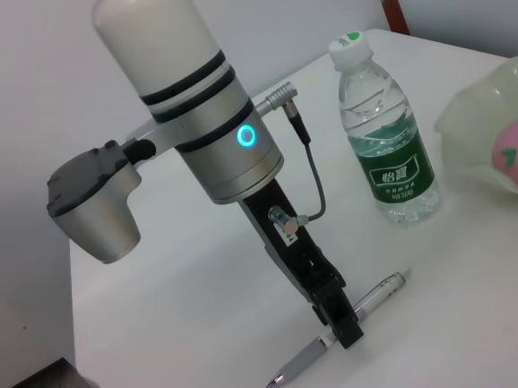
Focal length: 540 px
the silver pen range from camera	44.2cm.
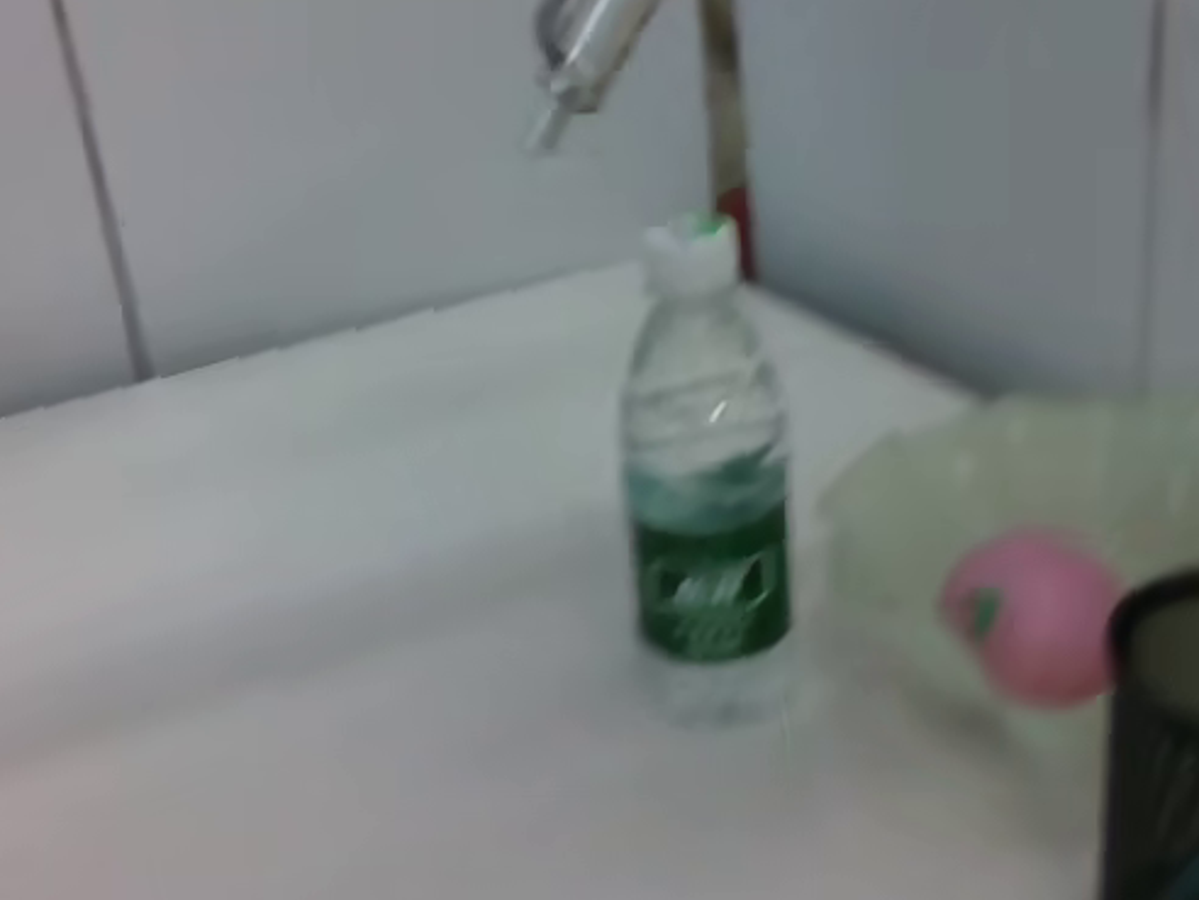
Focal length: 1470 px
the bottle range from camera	50.1cm.
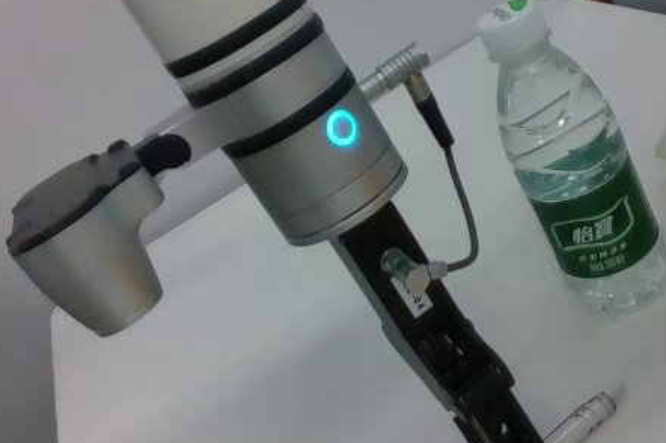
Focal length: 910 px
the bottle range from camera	45.9cm.
